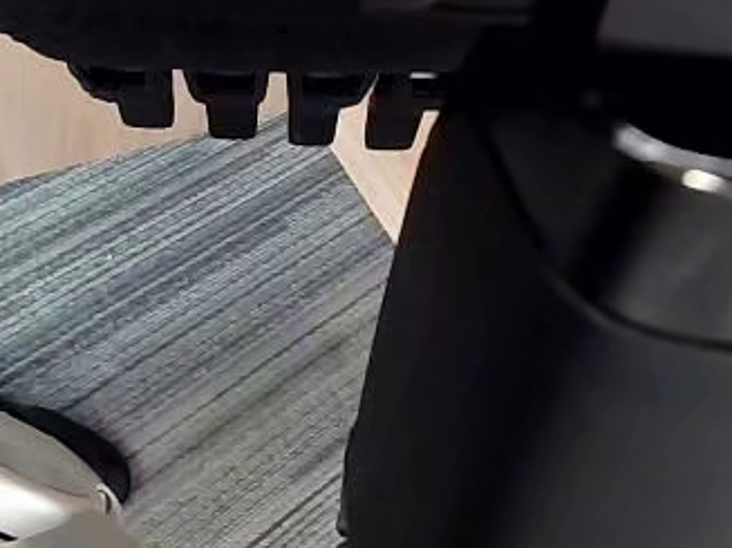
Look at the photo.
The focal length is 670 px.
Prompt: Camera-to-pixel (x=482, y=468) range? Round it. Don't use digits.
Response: Six centimetres.

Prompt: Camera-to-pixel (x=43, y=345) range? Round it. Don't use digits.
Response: Fifty-four centimetres.

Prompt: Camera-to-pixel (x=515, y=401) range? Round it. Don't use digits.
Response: Six centimetres.

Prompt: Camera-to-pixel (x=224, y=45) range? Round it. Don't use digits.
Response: Six centimetres.

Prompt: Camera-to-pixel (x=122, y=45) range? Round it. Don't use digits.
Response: Six centimetres.

